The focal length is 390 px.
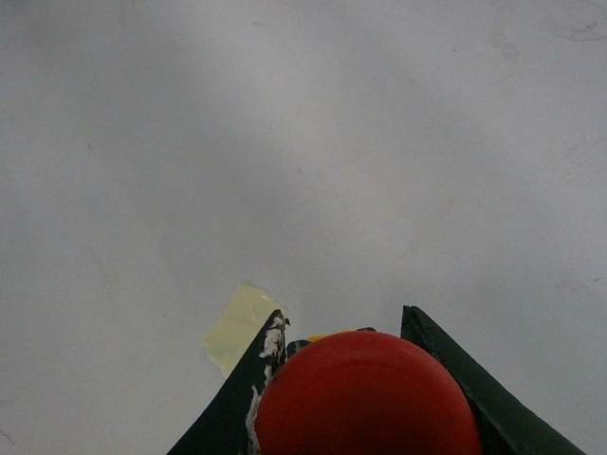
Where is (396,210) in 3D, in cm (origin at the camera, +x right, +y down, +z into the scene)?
(3.2, -1.1, 14.5)

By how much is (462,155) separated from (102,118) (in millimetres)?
154

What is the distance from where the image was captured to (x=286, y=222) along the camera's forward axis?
0.15 meters

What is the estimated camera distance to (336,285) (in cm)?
13.7

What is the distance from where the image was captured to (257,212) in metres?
0.15

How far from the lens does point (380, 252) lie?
14.0cm

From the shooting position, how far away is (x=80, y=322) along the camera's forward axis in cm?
13.8

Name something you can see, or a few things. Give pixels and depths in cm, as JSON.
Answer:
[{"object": "red button", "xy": [367, 397], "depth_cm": 6.4}]

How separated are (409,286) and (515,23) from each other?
13.4cm

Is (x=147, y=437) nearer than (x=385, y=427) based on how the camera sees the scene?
No

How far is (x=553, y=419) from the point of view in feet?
0.39

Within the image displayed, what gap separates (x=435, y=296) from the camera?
13.4 centimetres

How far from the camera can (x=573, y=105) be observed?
15.7cm

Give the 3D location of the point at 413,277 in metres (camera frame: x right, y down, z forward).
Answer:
(0.036, 0.014, 0.137)

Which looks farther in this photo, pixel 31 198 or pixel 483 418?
pixel 31 198

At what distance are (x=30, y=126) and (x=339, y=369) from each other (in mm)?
180

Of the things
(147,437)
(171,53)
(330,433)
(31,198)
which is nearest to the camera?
(330,433)

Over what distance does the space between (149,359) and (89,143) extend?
9.7 cm
